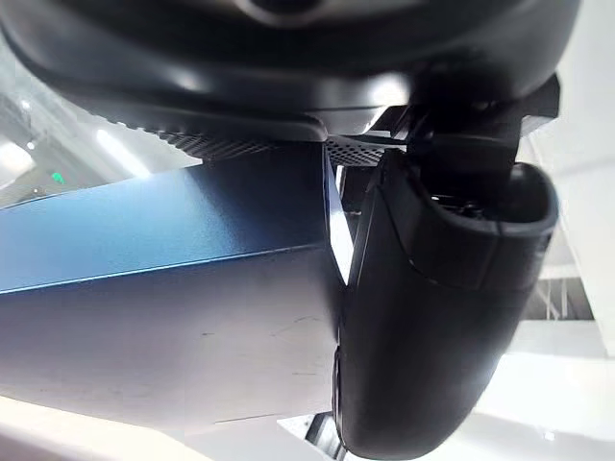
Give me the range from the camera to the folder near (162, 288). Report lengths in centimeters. ~7.3 cm.
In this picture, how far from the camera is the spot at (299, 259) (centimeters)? ~6.5 cm.
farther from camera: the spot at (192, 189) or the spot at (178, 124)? The spot at (192, 189).
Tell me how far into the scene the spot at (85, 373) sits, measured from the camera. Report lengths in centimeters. ~10.9 cm.
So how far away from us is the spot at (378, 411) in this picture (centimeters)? ~6.8 cm.
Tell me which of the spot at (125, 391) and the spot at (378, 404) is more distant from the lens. The spot at (125, 391).
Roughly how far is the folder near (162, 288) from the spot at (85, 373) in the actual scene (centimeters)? ~7.2 cm.
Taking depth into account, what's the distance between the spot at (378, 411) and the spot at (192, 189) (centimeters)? ~7.7 cm.
